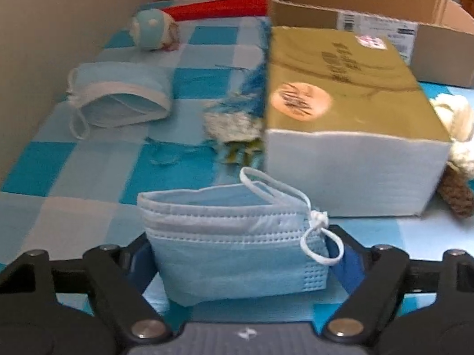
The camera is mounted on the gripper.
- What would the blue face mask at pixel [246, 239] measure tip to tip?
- Probably 71mm.
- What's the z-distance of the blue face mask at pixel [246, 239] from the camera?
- I'd say 123mm.
